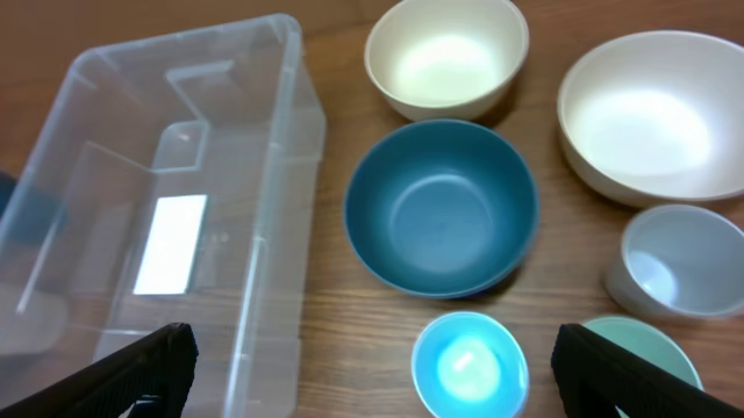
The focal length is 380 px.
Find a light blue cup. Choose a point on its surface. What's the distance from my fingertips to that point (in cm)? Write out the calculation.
Where the fingertips would meet: at (367, 345), depth: about 9.5 cm
Light blue cup: at (467, 362), depth: about 31.8 cm
Forward = object depth - fingertip depth = 31.8 - 9.5 = 22.3 cm
Right of the fingertips: about 8.4 cm
Down from the fingertips: about 9.7 cm
Straight-line distance = sqrt(forward^2 + right^2 + down^2) = sqrt(22.3^2 + 8.4^2 + 9.7^2) = 25.7 cm
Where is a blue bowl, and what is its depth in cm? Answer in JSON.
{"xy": [442, 209], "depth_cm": 39.1}
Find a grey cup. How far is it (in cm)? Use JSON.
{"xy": [681, 261], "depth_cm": 30.1}
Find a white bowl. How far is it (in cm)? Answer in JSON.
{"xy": [657, 110], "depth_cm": 37.5}
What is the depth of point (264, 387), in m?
0.29
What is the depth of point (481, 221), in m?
0.38
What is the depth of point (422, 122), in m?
0.36
